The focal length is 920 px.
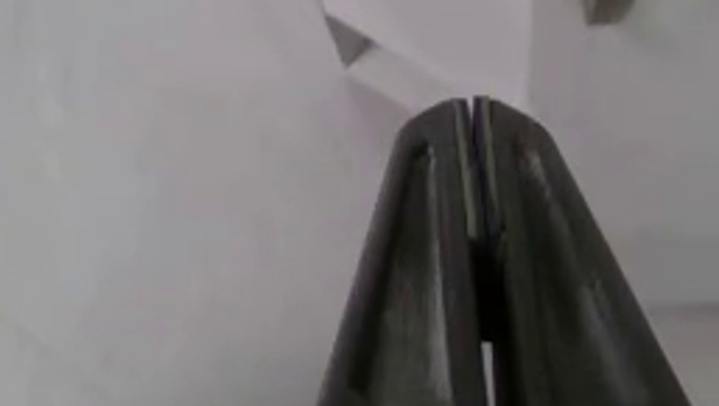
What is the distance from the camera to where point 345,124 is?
1.07m

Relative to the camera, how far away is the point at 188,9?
1145 millimetres

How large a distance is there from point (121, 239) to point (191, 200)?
94mm

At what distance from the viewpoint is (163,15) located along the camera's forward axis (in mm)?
1149

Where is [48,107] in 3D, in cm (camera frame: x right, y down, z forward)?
(-38.3, -11.9, 115.5)

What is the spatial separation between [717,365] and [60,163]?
2.574ft

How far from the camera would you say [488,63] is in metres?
0.77

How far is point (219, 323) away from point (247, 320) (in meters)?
0.03

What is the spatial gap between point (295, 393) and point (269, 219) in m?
0.20

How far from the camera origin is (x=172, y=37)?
1140 millimetres

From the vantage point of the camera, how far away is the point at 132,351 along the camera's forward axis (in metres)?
1.06

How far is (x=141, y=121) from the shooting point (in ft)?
3.69

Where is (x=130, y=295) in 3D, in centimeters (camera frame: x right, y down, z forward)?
(-26.4, 10.5, 107.8)

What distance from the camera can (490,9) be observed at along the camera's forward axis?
2.237 ft

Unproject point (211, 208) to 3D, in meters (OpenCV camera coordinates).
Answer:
(-0.172, 0.005, 1.080)

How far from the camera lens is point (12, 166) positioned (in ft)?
3.77
